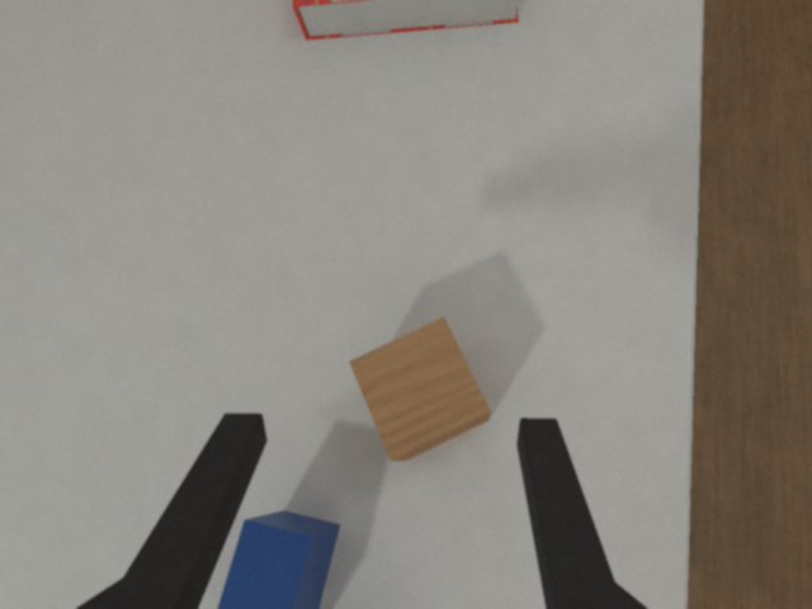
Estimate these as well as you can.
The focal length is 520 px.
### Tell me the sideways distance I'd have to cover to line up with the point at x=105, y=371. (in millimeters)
left: 150 millimeters

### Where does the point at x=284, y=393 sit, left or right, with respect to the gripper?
left

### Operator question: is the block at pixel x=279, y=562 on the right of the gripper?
no

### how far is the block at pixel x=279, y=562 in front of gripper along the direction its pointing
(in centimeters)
1.7 centimeters

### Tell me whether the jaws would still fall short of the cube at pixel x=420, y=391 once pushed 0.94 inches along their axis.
yes

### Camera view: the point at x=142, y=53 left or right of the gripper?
left

